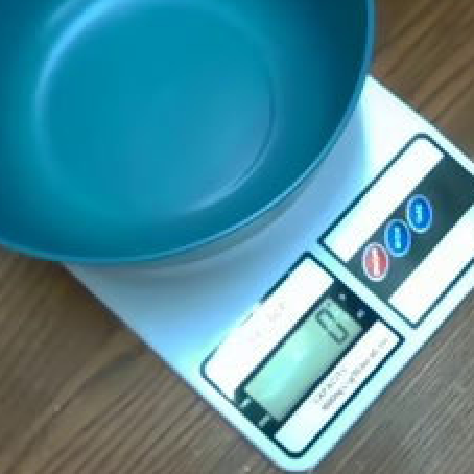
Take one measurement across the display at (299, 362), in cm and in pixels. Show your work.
True size ≈ 5.2 cm
Opposite edges: (261, 405), (345, 312)
Size in pixels = √((345 - 261)² + (405 - 312)²) = 125 px
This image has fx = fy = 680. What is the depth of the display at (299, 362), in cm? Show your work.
Distance = focal length · true size / size in pixels = 680 · 5.2 / 125 = 28.3 cm
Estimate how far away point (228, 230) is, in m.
0.20
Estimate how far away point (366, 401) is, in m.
0.28
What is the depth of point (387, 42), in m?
0.33
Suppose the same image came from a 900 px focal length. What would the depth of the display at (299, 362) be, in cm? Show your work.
Distance = focal length · true size / size in pixels = 900 · 5.2 / 125 = 37.4 cm
